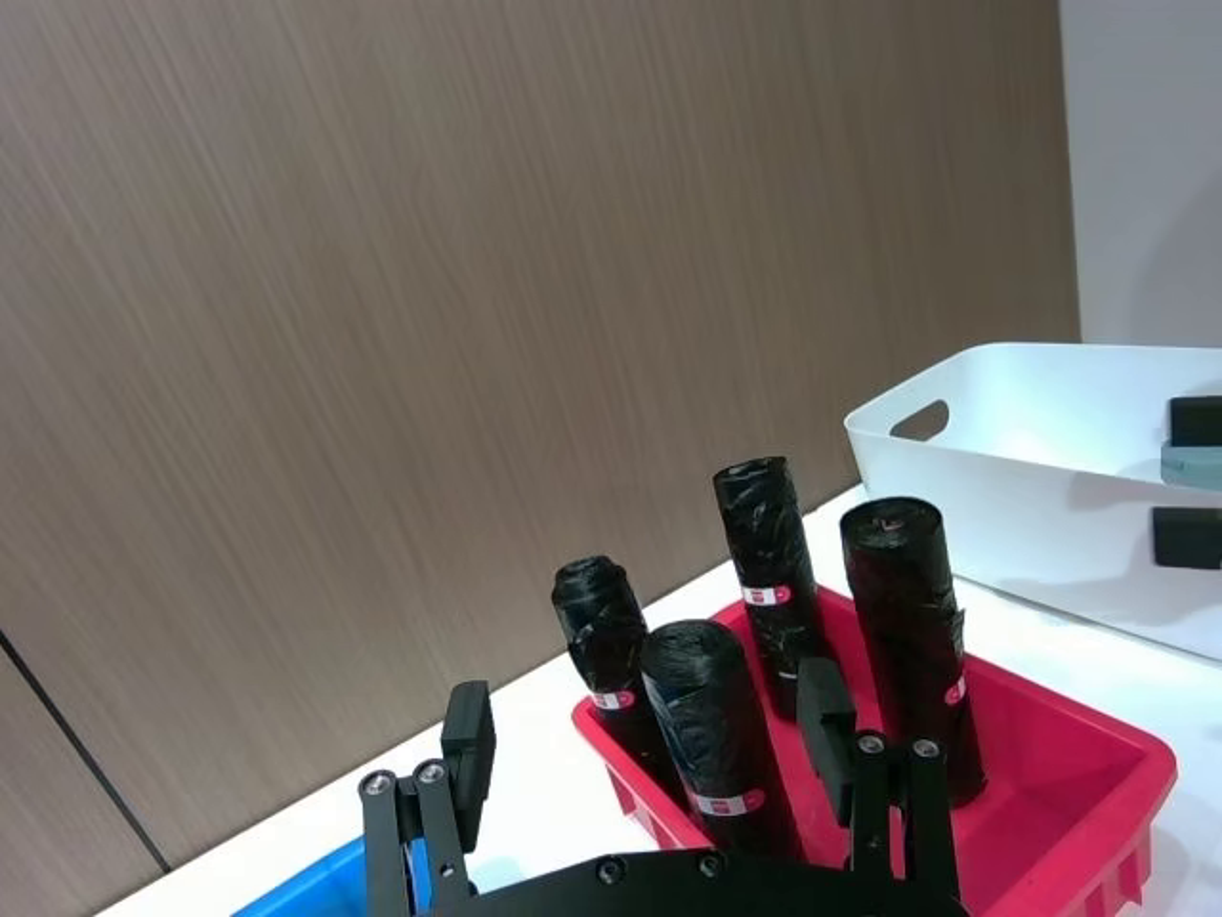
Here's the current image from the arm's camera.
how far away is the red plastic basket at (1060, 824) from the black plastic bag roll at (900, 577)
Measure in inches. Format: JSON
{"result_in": 5.9}
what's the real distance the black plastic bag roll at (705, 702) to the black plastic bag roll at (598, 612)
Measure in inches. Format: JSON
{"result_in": 4.0}
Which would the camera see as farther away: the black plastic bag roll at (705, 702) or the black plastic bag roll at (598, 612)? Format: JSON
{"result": "black plastic bag roll at (598, 612)"}
